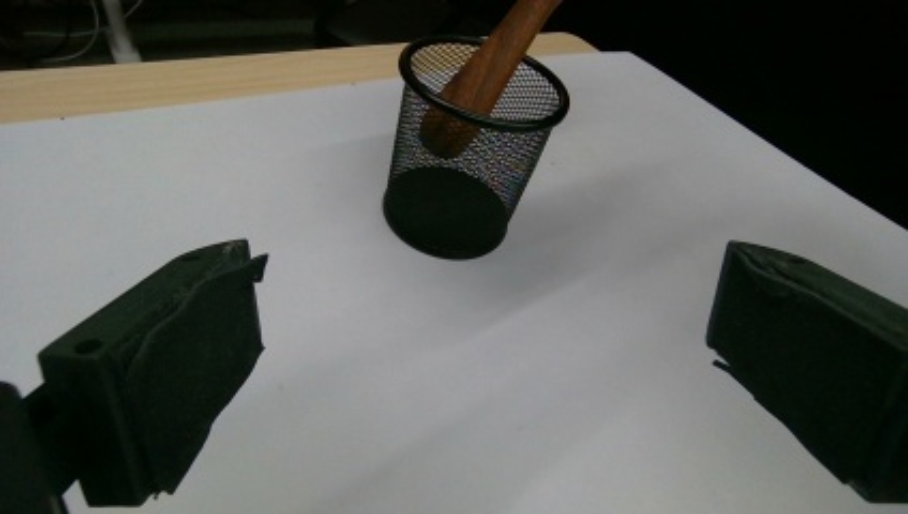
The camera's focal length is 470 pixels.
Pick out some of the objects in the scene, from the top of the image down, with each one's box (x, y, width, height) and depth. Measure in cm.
1. brown wooden handle: [420, 0, 141, 158]; 22.7 cm
2. black mesh pen holder: [383, 36, 187, 223]; 25.6 cm

